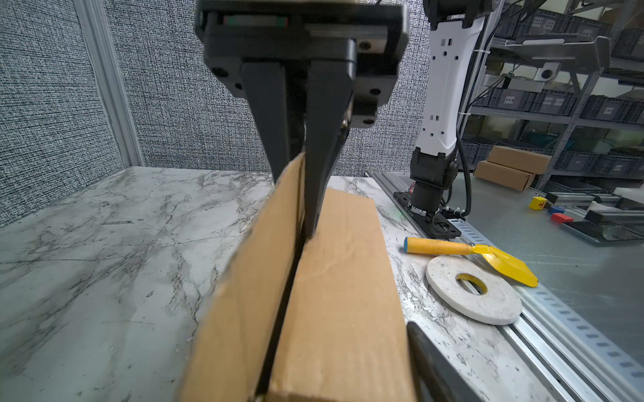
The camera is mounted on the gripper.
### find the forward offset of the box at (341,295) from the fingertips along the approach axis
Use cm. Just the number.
0.5

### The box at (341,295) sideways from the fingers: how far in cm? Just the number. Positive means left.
-0.5

